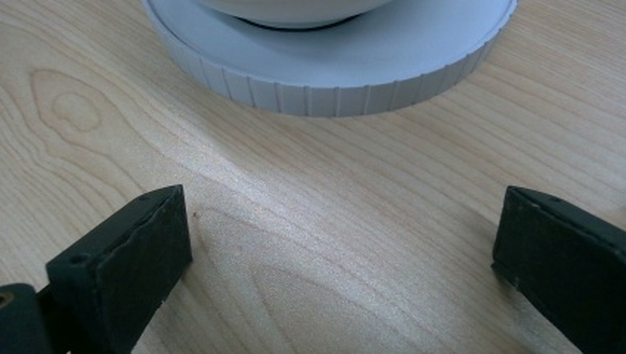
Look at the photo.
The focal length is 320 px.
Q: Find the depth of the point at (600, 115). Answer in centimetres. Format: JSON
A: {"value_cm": 11.8}
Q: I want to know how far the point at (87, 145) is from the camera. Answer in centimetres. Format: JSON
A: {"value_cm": 11.4}
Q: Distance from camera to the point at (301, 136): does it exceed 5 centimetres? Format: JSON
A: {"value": true}
